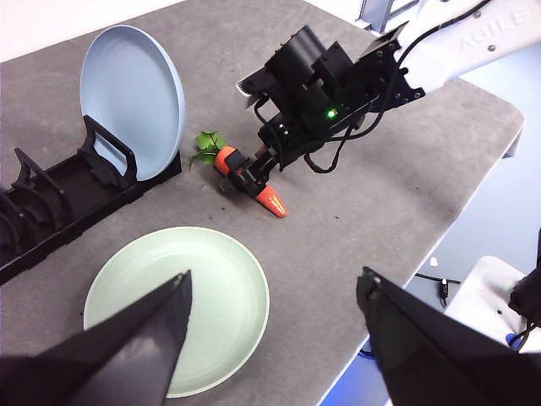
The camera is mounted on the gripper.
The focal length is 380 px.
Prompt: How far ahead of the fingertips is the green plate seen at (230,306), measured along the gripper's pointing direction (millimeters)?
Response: 264 millimeters

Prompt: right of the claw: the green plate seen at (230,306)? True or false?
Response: False

